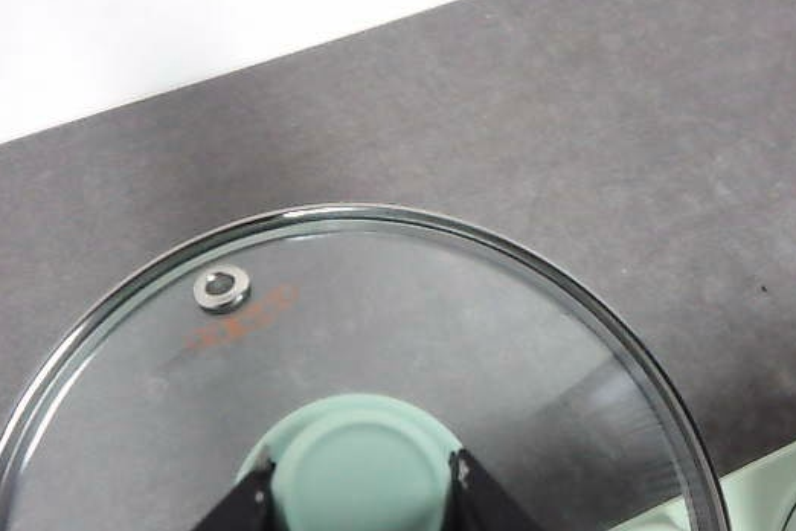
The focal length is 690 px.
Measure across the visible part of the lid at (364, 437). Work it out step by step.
True size ≈ 15.4 cm
Opposite edges: (3, 437), (696, 437)
Size in pixels = 696 − 3 = 693 px
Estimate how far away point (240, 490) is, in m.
0.105
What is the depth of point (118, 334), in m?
0.165
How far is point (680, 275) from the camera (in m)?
0.432
